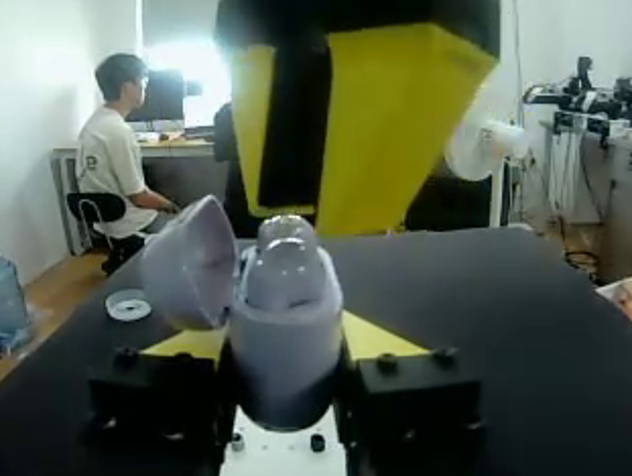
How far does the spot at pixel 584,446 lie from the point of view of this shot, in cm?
It's about 26 centimetres away.

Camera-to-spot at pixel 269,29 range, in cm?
I'd estimate 8 centimetres.

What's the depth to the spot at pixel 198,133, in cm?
I'd say 235 centimetres.

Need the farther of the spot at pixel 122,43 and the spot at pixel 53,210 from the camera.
It would be the spot at pixel 122,43.

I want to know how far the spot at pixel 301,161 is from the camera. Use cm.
Looks like 9 centimetres.

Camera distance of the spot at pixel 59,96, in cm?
Looks like 215 centimetres.

